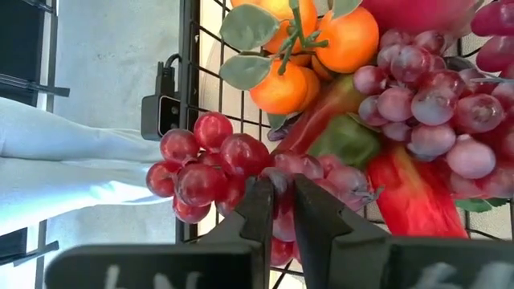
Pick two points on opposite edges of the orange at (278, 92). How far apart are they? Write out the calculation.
Physical size ≈ 4.0 cm
Edge pixels: (264, 110), (300, 67)
Size in pixels = √((300 − 264)² + (110 − 67)²) = 56 px
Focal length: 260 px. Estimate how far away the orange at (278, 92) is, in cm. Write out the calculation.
Distance = focal length × physical size / size in pixels = 260 × 4.0 / 56 = 18.6 cm
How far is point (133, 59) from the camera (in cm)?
144.9
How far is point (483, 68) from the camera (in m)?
0.14
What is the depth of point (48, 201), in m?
0.60
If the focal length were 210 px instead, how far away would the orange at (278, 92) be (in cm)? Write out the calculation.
Distance = focal length × physical size / size in pixels = 210 × 4.0 / 56 = 15.0 cm
